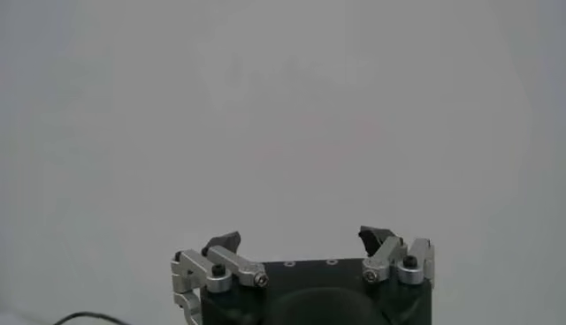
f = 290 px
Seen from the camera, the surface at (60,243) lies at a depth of 54.2cm.
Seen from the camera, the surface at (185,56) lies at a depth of 40.9cm.
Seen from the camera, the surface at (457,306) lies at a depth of 35.0cm.
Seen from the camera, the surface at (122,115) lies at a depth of 45.6cm.
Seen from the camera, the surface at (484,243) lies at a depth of 33.0cm.
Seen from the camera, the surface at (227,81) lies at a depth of 39.5cm.
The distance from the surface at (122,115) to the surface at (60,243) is 29.3cm.
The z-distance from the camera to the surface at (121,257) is 50.2cm.
